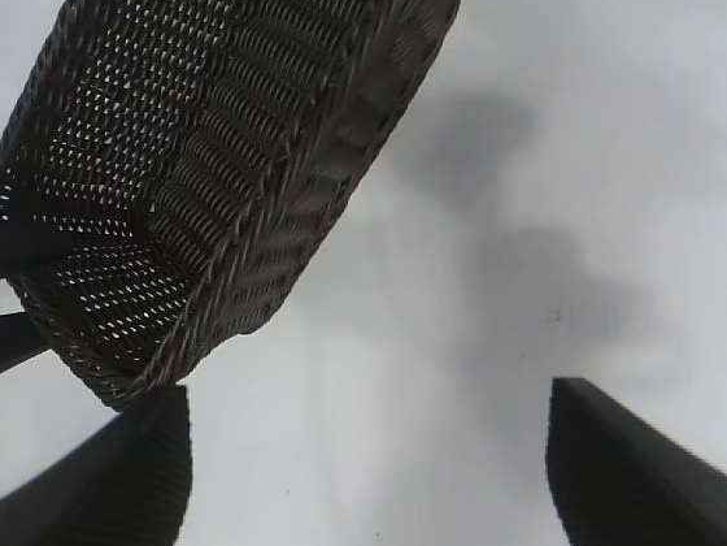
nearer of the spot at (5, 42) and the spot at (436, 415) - The spot at (436, 415).
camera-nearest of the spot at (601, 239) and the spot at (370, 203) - The spot at (601, 239).
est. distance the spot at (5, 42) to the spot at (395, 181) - 39.6 cm.
